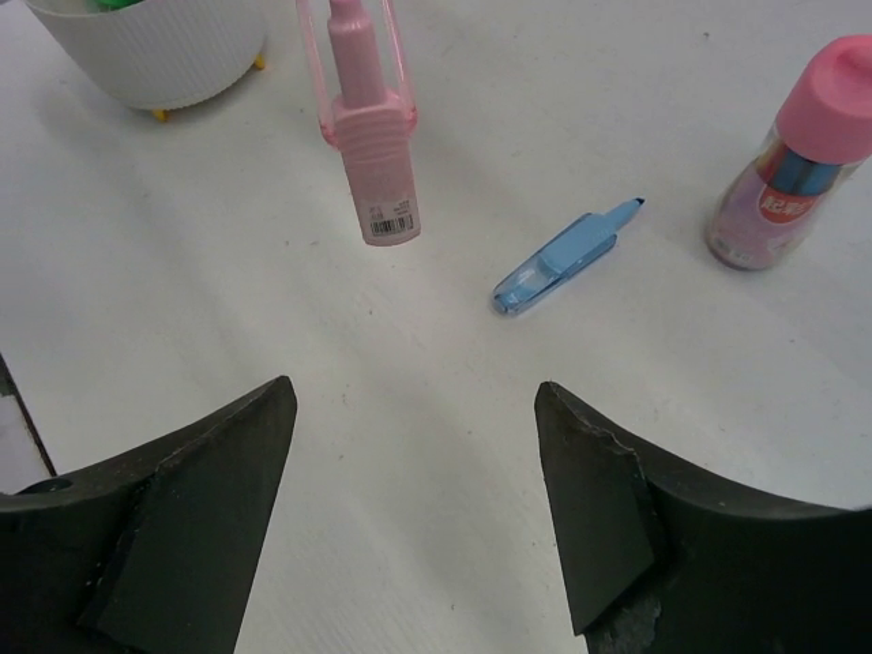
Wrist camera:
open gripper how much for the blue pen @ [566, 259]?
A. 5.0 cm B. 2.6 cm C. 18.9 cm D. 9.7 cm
B
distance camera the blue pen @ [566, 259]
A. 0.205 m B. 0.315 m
B
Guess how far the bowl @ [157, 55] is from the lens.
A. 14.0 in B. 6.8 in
A
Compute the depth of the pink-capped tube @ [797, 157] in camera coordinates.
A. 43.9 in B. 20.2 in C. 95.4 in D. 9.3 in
D
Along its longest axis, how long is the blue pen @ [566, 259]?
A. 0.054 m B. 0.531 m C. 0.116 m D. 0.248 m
C
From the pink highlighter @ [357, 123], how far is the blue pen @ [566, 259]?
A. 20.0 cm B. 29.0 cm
A
